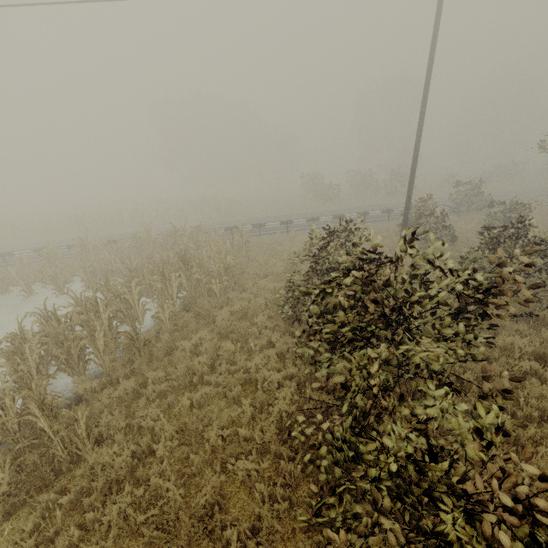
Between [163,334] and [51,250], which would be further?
[51,250]

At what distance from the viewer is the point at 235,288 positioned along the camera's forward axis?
11.7 metres

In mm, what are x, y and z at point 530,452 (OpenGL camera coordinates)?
(1969, -1371, -2104)

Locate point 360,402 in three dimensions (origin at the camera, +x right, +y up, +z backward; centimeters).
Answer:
(109, -162, -344)

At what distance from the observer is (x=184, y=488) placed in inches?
177

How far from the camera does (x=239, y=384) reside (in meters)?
6.33

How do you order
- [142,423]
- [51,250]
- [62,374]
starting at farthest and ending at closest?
[51,250] → [62,374] → [142,423]

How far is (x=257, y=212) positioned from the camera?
29734 mm

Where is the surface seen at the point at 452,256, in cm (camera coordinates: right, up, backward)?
(853, 84, -1309)

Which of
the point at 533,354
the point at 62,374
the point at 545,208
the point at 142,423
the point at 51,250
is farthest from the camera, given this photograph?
the point at 545,208

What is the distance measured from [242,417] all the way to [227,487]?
137 cm

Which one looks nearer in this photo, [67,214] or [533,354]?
[533,354]

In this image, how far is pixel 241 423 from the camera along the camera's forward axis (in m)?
5.64

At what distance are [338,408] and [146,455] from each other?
3.74 metres

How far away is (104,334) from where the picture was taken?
7703mm

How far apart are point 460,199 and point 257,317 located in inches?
757

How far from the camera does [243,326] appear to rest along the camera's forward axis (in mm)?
8008

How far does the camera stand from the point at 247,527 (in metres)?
3.90

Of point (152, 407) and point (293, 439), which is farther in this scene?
point (152, 407)

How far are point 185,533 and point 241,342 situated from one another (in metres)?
4.93
